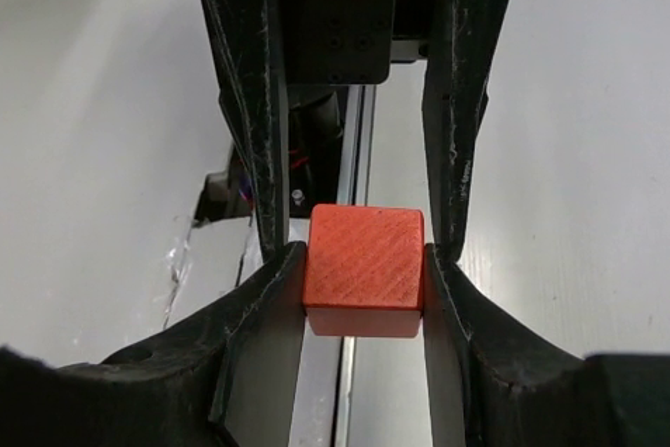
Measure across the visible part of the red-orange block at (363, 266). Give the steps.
Actual size ≈ 3.4 cm
Endpoints: (361, 335), (366, 207)
Size in the image = sqrt((366 - 361)^2 + (335 - 207)^2) = 128 px
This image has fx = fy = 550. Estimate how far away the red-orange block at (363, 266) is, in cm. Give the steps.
Distance from the camera = focal length * actual size / size in the image = 550 * 3.4 / 128 = 14.6 cm
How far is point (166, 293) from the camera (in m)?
0.473
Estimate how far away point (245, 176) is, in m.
0.536
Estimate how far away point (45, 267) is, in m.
0.489
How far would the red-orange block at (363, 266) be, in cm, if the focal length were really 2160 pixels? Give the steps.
Distance from the camera = focal length * actual size / size in the image = 2160 * 3.4 / 128 = 57.4 cm
